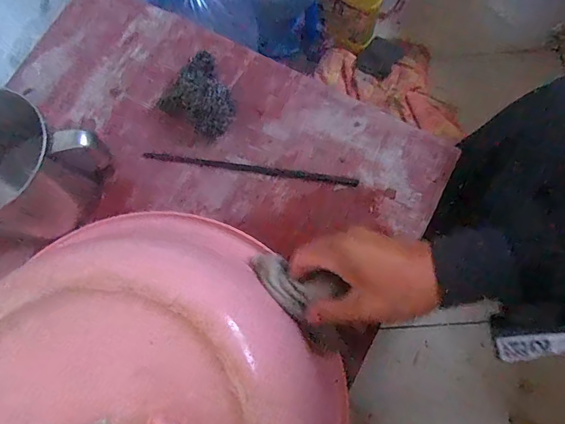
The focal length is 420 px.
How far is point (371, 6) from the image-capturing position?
2.694 feet

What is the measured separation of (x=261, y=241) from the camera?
429mm

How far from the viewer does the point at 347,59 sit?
930mm

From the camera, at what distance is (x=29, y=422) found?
0.933ft

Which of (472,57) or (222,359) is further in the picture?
(472,57)

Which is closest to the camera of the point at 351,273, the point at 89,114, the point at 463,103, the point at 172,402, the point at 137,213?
the point at 172,402

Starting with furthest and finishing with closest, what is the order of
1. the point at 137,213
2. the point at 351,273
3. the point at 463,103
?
the point at 463,103, the point at 137,213, the point at 351,273

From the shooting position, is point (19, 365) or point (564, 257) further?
point (564, 257)

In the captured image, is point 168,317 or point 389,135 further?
point 389,135

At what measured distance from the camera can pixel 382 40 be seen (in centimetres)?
95.7

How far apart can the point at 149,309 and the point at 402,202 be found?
0.920ft

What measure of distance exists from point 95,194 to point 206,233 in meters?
0.119

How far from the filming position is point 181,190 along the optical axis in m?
0.450

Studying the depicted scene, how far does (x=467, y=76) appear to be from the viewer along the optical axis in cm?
103.8

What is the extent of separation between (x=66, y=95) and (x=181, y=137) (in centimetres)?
15.5

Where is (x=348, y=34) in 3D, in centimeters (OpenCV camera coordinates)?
(14.7, -39.3, 92.3)

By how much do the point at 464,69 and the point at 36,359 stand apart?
1082 millimetres

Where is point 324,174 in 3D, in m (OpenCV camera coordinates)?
(0.046, -0.041, 0.452)

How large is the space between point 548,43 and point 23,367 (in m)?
1.165

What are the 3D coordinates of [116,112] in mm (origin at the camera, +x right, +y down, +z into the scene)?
(-188, -113, 471)

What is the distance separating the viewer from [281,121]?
47.1cm

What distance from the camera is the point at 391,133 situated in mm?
463
